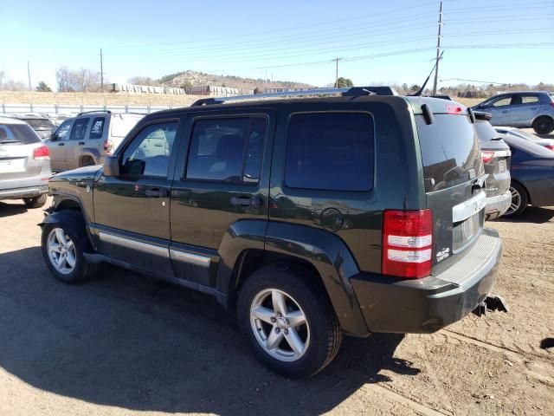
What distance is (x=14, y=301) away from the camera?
4.59 meters

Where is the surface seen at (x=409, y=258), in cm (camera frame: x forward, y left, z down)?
(264, -79, 30)

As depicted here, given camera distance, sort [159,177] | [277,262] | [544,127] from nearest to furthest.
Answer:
1. [277,262]
2. [159,177]
3. [544,127]

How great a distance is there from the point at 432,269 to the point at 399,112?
0.99 metres

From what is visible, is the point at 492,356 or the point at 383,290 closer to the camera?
the point at 383,290

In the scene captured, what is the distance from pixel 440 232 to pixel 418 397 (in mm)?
1110

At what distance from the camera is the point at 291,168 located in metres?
3.09

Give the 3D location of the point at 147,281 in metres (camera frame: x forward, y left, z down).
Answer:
(5.09, 1.49, 0.84)

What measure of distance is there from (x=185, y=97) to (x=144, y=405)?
6521 cm

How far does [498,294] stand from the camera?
14.5 ft

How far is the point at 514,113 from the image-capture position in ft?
59.9

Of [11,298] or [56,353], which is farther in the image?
[11,298]

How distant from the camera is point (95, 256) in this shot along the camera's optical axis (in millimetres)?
4734

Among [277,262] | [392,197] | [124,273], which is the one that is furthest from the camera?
[124,273]

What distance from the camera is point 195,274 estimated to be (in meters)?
3.77

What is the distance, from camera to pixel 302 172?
3.04 meters

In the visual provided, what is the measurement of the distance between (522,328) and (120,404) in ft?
10.6

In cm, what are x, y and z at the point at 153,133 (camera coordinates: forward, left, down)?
(420, 117, -71)

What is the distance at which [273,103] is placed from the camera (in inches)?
129

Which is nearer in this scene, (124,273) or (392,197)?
(392,197)

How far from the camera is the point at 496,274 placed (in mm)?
3328

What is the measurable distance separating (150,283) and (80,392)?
1958 millimetres

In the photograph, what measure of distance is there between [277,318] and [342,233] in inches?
34.3
